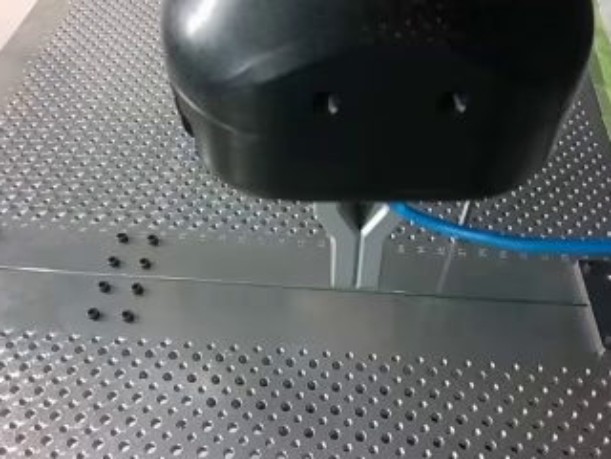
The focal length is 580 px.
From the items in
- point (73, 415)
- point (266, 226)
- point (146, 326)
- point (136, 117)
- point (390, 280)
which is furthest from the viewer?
point (136, 117)

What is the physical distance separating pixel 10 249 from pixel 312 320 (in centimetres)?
30.3

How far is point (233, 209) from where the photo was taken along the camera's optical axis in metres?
0.61

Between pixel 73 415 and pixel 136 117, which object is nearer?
pixel 73 415

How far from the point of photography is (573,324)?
51.7cm

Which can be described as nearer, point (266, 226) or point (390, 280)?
point (390, 280)

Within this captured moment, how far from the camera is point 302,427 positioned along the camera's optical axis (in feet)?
1.48

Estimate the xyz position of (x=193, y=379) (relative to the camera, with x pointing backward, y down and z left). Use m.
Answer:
(-0.483, 0.125, 0.093)

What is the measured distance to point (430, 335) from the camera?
0.51m

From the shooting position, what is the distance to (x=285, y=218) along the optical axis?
60.0cm

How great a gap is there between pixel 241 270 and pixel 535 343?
0.27 meters

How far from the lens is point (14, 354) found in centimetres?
49.3

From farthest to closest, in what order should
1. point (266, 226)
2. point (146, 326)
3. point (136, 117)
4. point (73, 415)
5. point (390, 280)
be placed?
point (136, 117) → point (266, 226) → point (390, 280) → point (146, 326) → point (73, 415)

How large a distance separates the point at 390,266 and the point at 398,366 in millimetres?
107

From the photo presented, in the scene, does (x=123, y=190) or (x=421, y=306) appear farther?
(x=123, y=190)

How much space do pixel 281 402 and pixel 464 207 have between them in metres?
0.28

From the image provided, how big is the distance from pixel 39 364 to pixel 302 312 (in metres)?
0.23

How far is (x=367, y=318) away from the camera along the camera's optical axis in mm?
519

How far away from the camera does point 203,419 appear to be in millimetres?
454

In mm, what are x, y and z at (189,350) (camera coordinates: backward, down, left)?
(-496, 104, 99)

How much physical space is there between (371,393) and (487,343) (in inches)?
4.55

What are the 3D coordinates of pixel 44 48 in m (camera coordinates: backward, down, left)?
(-0.805, -0.245, 0.354)

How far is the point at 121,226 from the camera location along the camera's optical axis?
59.1cm
